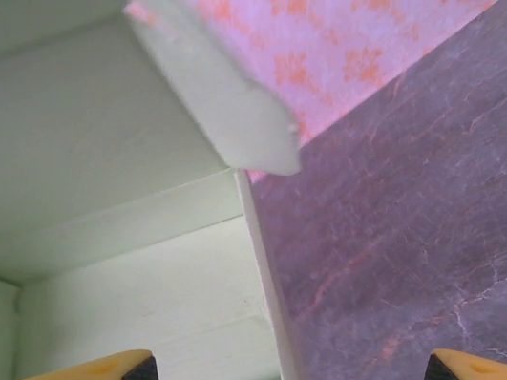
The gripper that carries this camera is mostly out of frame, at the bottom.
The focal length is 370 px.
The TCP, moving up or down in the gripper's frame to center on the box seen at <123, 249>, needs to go 1.3 inches down.
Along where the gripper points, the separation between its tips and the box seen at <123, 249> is 4.5 inches.
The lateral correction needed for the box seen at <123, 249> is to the left.
